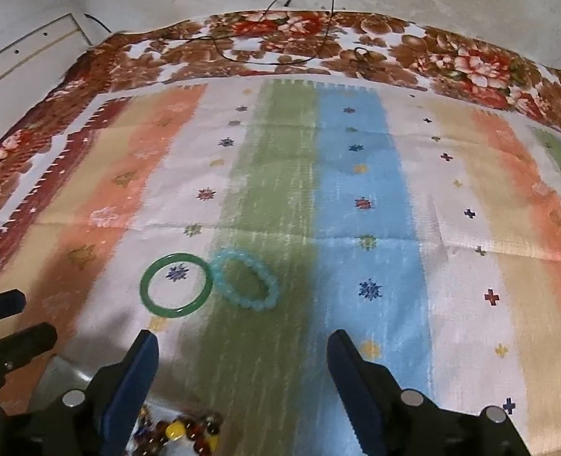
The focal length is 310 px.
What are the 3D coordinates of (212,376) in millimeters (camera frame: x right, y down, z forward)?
(-55, 124, 236)

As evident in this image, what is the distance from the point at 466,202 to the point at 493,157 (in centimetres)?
16.6

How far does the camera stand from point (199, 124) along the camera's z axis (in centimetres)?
50.1

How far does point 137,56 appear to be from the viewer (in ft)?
2.520

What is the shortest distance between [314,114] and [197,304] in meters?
0.380

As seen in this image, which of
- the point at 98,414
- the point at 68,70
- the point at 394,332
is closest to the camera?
the point at 98,414

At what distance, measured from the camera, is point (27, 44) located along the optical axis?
0.649 meters

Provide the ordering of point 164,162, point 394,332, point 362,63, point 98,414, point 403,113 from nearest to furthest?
1. point 98,414
2. point 394,332
3. point 164,162
4. point 403,113
5. point 362,63

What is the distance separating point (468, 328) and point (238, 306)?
0.228 metres

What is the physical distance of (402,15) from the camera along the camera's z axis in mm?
773

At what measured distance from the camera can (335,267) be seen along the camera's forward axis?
0.307 meters

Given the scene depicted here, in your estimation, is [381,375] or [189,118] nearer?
[381,375]

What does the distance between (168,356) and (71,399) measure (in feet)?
0.653

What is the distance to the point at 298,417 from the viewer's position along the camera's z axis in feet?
0.691

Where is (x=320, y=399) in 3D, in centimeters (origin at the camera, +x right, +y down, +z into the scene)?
(3.5, 13.5, 22.0)

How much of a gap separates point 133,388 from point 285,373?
0.179 m

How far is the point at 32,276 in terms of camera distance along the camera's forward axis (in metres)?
0.299

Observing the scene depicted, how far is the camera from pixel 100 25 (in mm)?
907

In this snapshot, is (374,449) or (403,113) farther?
(403,113)

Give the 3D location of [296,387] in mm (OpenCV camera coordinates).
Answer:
(16, 128, 229)

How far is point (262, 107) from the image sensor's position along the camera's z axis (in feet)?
1.741

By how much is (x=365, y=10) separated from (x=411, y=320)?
95.9 cm

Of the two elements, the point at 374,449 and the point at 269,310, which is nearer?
the point at 374,449
